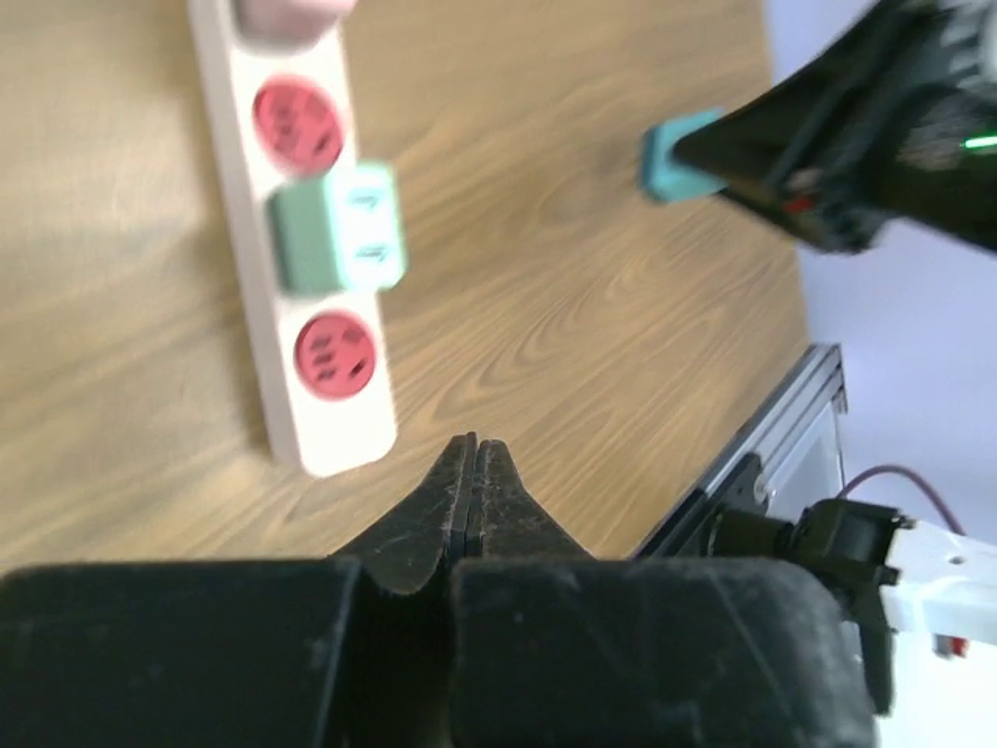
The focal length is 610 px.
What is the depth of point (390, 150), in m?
0.29
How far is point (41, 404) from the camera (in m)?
0.20
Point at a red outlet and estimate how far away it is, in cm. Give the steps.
Pixel: (334, 351)
Opposite edges: (335, 314), (335, 398)
Size in pixels = 398 - 314 = 84 px
Physical size ≈ 3.4 cm
Depth = focal length × physical size / size in pixels = 610 × 3.4 / 84 = 24.7 cm
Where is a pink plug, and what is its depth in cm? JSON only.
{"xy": [282, 24], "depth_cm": 21.4}
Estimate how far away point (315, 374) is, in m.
0.24
